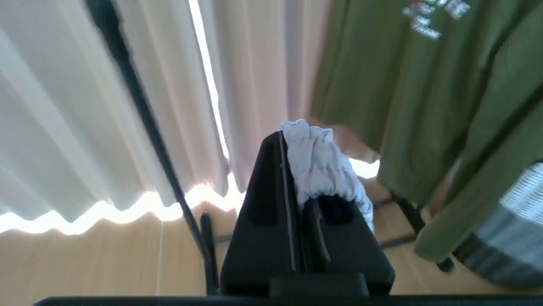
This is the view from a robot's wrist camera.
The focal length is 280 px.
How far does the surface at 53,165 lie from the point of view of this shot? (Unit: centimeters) ~82.8 centimeters
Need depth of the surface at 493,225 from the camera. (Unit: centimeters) ~70.6 centimeters
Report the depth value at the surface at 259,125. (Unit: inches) ~34.2 inches
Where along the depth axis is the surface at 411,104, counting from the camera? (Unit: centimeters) ~50.2 centimeters
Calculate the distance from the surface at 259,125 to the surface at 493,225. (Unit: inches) ~27.5 inches
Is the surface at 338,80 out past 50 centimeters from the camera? Yes
